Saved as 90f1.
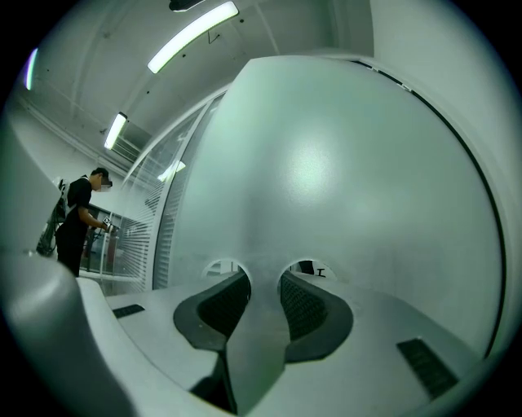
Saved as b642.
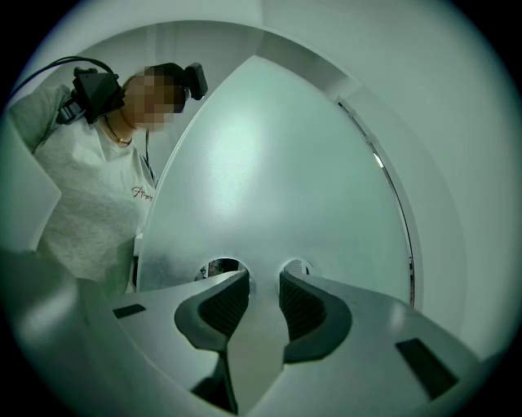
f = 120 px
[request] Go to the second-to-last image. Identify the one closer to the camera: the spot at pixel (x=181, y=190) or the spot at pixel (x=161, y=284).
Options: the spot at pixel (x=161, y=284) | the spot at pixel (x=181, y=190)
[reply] the spot at pixel (x=161, y=284)
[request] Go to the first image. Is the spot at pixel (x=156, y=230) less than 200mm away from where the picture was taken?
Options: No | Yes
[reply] No
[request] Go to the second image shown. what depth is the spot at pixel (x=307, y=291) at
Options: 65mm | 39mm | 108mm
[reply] 65mm
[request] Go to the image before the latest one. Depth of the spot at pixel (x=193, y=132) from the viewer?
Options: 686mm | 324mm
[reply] 686mm
